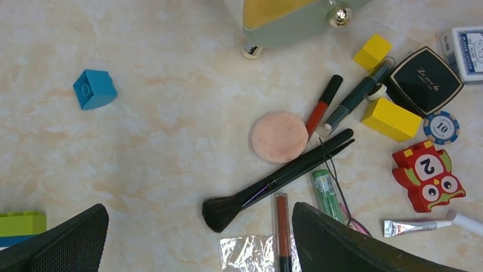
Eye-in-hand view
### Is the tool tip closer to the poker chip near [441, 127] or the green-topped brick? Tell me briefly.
Nearer: the green-topped brick

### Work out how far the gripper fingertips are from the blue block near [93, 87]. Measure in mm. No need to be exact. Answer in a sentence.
The fingertips are 239 mm from the blue block near [93, 87].

